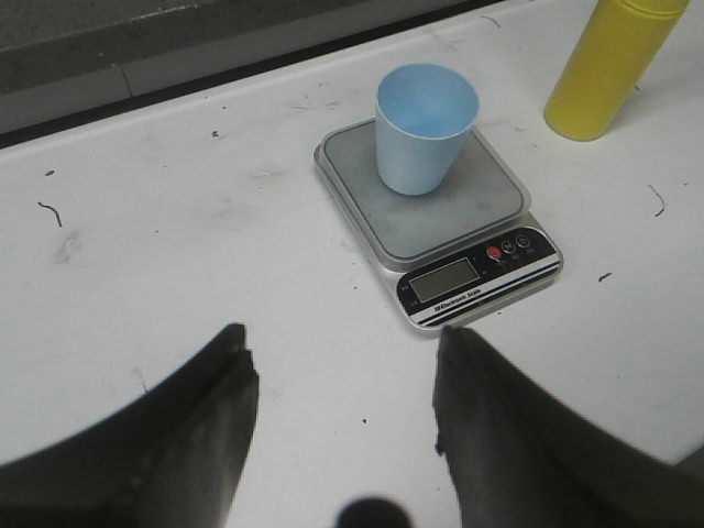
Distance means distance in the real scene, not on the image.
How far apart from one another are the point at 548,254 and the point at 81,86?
1.409 ft

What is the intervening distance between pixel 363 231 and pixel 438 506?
204mm

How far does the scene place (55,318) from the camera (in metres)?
0.407

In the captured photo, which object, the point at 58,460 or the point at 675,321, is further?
the point at 675,321

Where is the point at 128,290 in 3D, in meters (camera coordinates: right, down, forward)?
(-0.175, 0.040, 0.423)

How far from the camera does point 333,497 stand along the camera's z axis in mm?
353

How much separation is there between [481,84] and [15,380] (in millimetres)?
498

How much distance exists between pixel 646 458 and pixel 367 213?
0.365 m

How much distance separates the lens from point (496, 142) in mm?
534

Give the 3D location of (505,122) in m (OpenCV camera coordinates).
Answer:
(0.155, -0.119, 0.550)

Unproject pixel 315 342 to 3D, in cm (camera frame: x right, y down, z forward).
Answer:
(-2.9, 7.8, 41.0)

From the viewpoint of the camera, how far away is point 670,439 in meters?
0.387

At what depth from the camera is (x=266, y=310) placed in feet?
1.382

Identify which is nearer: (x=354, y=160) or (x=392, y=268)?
(x=392, y=268)

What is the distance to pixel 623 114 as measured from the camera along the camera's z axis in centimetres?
56.6

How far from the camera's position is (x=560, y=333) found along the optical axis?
0.426 metres

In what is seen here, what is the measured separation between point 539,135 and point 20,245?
0.479 meters

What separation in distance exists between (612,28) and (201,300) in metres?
0.393

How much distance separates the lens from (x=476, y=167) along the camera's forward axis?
0.466 m

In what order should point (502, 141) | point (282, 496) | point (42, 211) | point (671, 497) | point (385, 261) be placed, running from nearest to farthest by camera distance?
point (671, 497)
point (282, 496)
point (385, 261)
point (42, 211)
point (502, 141)

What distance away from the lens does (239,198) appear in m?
0.478

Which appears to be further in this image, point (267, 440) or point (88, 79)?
point (88, 79)

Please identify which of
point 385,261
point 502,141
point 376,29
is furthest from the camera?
point 376,29
